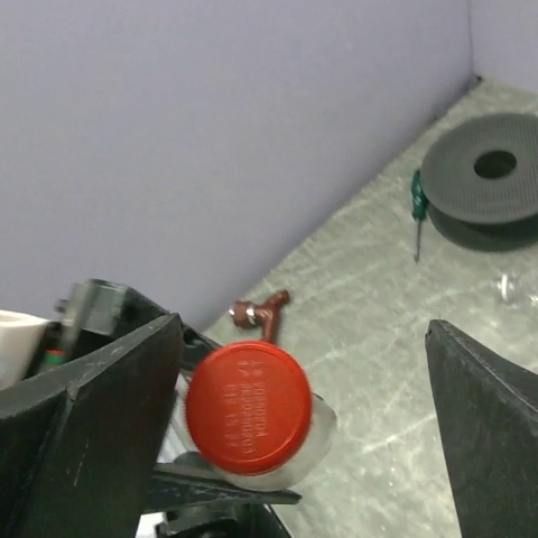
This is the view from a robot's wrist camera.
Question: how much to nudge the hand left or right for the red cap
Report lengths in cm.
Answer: Left: 1.5 cm

